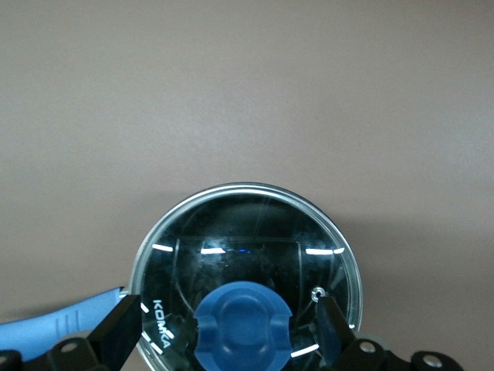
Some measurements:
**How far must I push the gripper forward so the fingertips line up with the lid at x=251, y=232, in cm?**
Around 6.0 centimeters forward.

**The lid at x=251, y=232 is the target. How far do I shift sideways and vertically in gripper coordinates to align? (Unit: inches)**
Go 0.5 inches right and 1.0 inches up.

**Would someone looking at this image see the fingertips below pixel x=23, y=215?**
Yes.

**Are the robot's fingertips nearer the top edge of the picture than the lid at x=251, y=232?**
No.

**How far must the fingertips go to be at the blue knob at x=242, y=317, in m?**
That's about 0.018 meters.

